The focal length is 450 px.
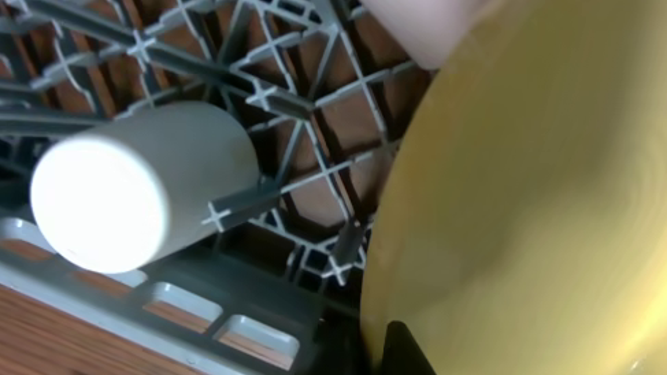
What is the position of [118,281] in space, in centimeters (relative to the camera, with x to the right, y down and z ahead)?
(-10.2, 4.5, 21.8)

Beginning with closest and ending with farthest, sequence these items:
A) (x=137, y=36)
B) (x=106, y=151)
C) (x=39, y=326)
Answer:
(x=106, y=151), (x=137, y=36), (x=39, y=326)

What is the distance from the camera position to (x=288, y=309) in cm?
23.3

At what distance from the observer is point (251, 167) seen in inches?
9.64

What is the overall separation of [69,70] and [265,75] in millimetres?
111

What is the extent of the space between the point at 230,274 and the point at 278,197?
0.050 metres

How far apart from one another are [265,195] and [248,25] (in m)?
0.099

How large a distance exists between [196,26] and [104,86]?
0.230ft

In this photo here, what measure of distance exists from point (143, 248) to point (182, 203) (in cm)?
2.3

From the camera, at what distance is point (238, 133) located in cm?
24.3

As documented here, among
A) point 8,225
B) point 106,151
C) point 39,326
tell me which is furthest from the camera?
point 39,326

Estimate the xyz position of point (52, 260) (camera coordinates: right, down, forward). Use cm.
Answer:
(-12.3, 3.2, 20.3)

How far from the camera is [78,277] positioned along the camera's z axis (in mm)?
207

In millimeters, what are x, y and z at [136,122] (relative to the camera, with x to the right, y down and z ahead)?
(-84, -28, 196)

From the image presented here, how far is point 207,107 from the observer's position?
24.2cm

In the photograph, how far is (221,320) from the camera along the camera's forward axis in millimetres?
207

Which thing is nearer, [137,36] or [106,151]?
[106,151]

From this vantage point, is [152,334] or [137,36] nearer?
[152,334]

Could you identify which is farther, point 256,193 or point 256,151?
point 256,151

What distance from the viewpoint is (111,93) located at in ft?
0.905

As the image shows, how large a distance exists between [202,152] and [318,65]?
0.087 metres

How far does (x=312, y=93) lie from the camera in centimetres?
25.1

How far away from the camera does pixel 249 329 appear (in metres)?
0.214
